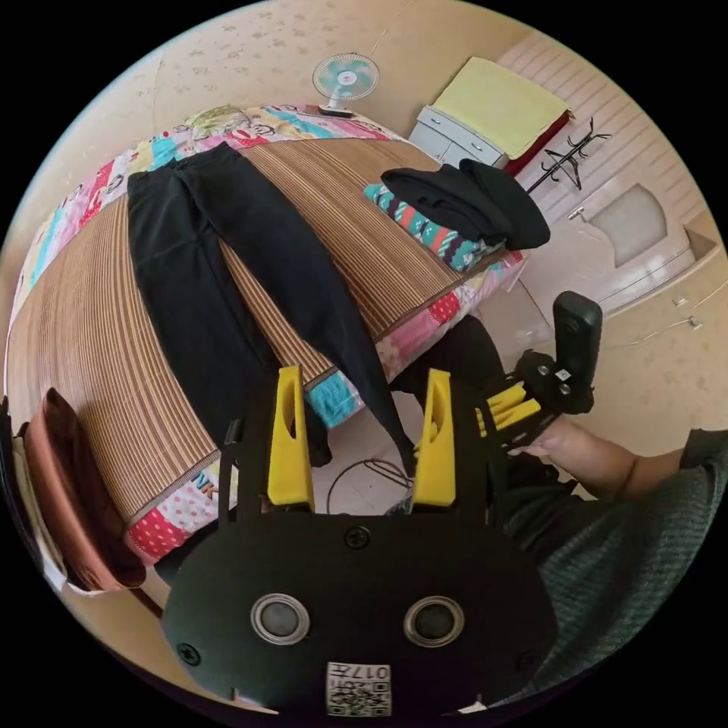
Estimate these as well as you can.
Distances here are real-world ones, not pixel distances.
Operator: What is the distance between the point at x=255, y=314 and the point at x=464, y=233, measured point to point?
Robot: 519 mm
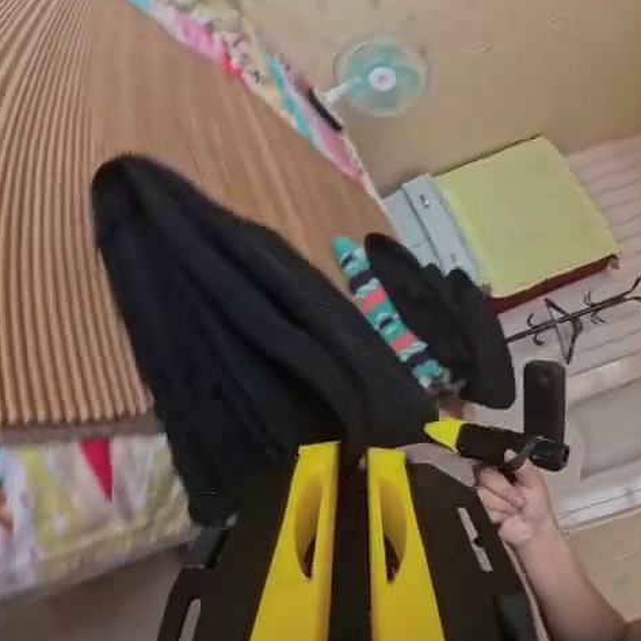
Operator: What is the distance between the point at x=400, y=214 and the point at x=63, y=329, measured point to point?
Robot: 2693 mm
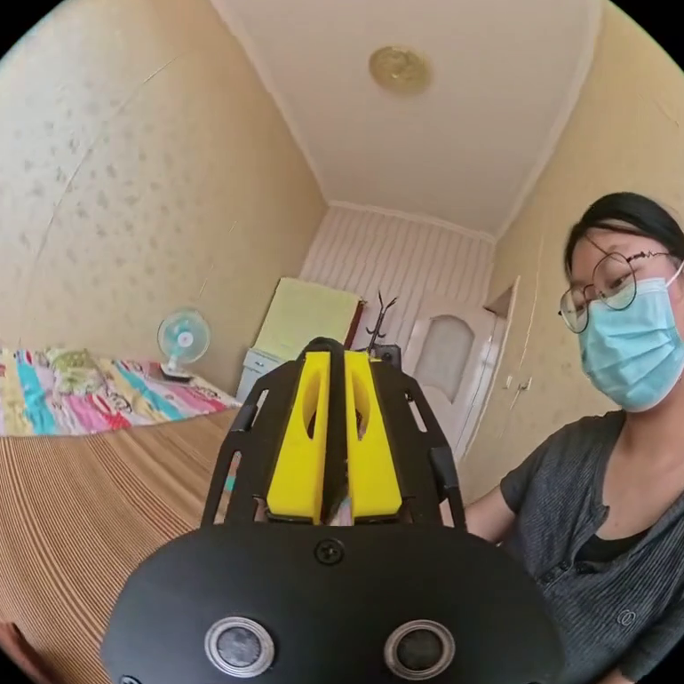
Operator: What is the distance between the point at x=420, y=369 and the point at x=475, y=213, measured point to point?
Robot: 2103 mm
